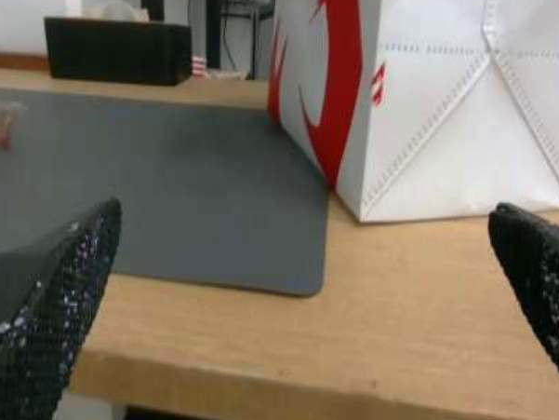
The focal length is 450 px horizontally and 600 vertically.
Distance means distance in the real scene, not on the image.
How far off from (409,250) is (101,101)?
1.577 ft

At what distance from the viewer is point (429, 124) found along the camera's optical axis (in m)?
0.336

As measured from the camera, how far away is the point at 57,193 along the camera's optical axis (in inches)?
13.99

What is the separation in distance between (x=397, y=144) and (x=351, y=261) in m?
0.078

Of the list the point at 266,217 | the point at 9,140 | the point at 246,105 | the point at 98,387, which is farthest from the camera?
the point at 246,105

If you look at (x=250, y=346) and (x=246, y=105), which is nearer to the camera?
(x=250, y=346)

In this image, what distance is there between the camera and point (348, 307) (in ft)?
0.842

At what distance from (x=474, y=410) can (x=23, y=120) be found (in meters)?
0.522

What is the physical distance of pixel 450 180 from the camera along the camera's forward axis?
356 millimetres

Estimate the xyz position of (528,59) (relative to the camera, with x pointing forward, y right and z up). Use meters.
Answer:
(0.346, 0.189, 0.086)

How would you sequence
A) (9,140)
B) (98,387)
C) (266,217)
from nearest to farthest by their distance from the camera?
(98,387) → (266,217) → (9,140)

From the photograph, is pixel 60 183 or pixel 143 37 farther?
pixel 143 37

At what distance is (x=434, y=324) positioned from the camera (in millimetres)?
248

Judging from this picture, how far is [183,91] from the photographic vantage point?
0.720m

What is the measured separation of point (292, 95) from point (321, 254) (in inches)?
7.35

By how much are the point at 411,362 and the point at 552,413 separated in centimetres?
6.0

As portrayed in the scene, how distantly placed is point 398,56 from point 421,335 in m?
0.147

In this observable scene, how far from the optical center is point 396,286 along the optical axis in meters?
0.278

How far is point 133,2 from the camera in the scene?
3.389 feet

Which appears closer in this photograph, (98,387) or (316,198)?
(98,387)

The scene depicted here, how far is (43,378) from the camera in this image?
0.261 feet

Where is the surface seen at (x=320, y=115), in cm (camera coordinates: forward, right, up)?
(39.2, 3.5, 6.2)

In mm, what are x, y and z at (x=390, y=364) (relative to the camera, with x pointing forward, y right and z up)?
(220, 53, -55)
